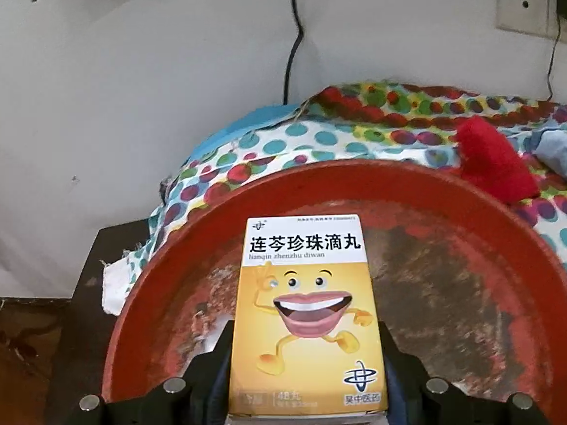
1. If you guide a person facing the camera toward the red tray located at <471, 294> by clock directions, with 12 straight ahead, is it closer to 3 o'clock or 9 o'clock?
9 o'clock.
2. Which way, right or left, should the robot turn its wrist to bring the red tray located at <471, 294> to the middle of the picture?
Right.
